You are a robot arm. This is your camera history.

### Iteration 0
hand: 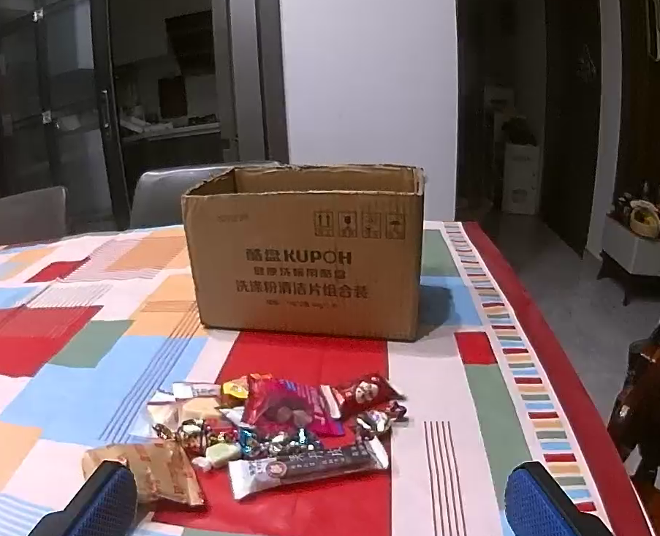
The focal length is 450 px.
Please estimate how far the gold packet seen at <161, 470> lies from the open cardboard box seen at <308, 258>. roughly 23.7cm
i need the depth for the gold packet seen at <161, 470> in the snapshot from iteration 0 roughly 25.8cm

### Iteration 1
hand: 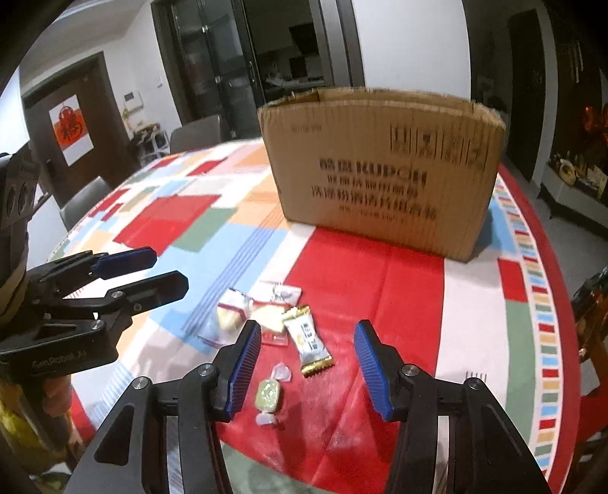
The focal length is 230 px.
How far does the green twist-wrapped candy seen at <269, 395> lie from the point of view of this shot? roughly 15.1cm
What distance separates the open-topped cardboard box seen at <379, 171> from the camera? roughly 19.2cm
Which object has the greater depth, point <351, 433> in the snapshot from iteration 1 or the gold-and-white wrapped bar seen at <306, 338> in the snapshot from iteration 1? the gold-and-white wrapped bar seen at <306, 338> in the snapshot from iteration 1

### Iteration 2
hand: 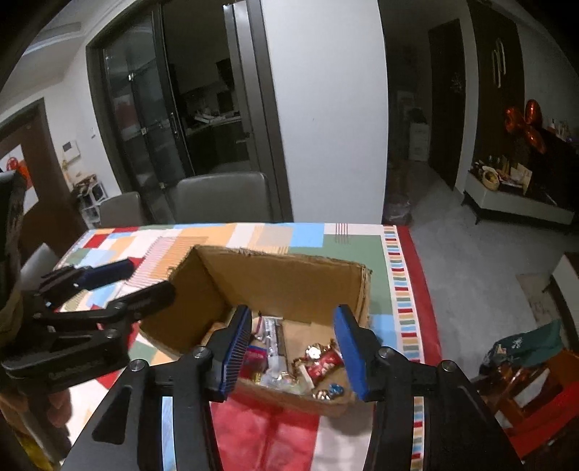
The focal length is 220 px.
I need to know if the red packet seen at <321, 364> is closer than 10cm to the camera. no
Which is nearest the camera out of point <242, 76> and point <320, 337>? point <320, 337>
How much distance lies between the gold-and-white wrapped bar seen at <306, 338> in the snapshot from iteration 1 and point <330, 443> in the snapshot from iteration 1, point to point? roughly 8.6cm
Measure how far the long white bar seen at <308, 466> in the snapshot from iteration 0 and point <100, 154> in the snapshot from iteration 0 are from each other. roughly 187.1cm
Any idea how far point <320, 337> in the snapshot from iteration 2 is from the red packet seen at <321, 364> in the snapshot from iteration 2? roughly 5.0cm
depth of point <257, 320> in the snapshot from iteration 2 roughly 34.4cm
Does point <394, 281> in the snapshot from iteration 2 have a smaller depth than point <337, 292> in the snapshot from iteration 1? no
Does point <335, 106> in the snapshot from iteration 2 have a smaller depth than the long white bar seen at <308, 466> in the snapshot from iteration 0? no
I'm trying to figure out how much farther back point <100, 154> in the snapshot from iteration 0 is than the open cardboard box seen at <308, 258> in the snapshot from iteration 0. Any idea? roughly 131.2cm
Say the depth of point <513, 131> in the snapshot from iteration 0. roughly 348.0cm
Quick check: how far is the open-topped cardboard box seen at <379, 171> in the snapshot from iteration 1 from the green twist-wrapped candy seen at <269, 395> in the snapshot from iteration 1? roughly 20.5cm
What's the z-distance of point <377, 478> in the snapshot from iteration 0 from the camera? roughly 28.3cm
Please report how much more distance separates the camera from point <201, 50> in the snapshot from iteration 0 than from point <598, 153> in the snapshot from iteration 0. roughly 111.9cm
